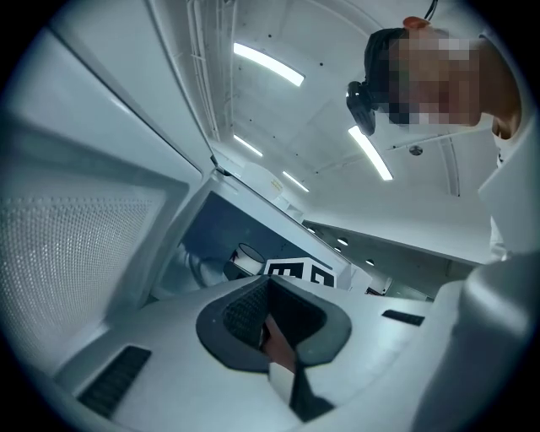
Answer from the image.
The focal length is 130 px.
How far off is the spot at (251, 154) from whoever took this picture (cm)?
531.3 cm
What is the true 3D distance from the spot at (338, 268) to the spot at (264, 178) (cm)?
24.2 cm
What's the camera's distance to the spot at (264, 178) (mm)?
220 mm
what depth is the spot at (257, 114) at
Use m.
3.509 m
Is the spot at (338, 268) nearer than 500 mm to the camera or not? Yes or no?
yes
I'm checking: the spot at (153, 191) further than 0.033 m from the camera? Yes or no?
yes
